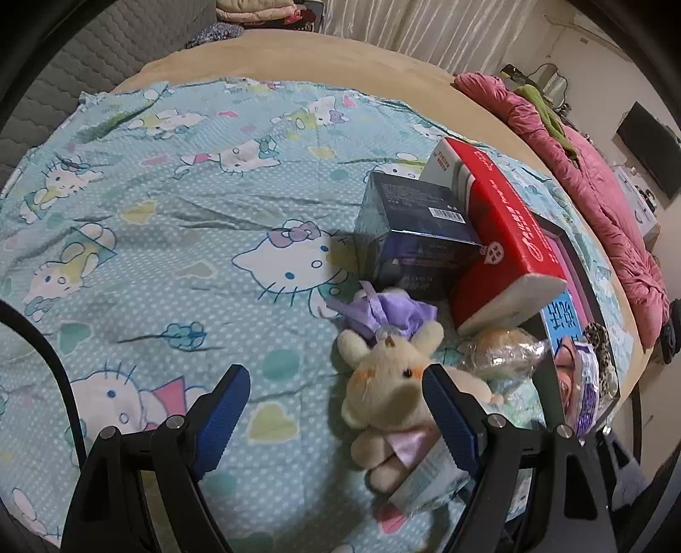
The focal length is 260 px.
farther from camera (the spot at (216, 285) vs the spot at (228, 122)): The spot at (228, 122).
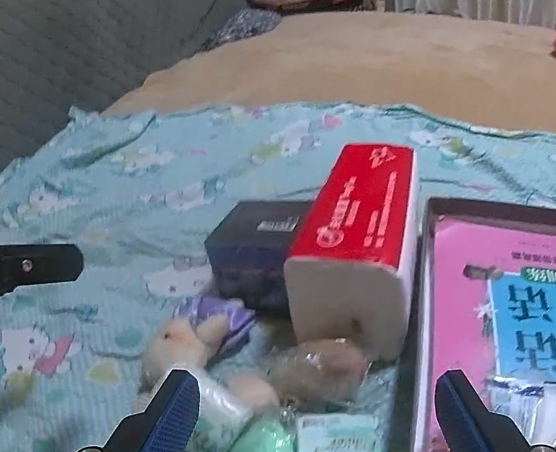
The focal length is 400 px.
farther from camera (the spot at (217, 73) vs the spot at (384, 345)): The spot at (217, 73).
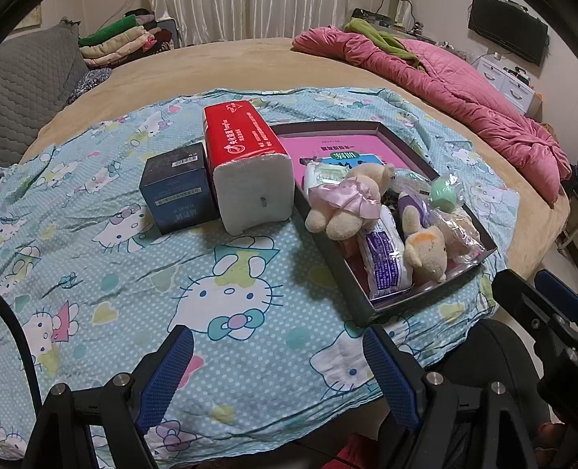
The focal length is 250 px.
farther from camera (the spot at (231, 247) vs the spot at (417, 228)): The spot at (231, 247).
